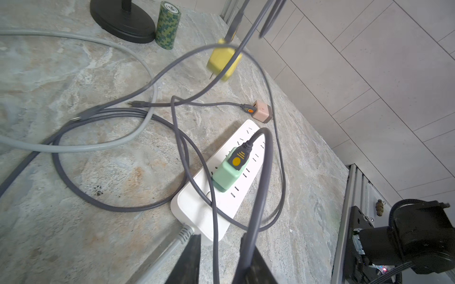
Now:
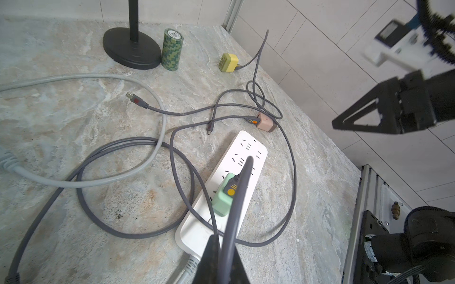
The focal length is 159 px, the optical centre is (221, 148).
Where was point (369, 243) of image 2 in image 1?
[357, 236]
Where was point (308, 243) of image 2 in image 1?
[301, 234]
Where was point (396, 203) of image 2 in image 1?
[380, 201]
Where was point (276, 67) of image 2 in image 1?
[272, 63]
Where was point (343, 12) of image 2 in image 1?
[340, 11]
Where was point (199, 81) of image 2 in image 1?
[194, 64]
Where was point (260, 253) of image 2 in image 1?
hidden
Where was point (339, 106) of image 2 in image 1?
[331, 105]
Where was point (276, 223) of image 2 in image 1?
[270, 212]
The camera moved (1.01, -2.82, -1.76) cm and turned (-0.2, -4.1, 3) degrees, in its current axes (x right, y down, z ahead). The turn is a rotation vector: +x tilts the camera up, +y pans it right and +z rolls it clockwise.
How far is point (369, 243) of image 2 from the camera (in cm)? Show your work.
Match in image 1: (357, 236)
Lens distortion: small, but non-square pixels can throw off triangulation
Depth by eye ≈ 33.5 cm
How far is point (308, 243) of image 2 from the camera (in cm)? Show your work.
Match in image 1: (301, 234)
Lens distortion: small, but non-square pixels can throw off triangulation
Depth by eye ≈ 29.3 cm
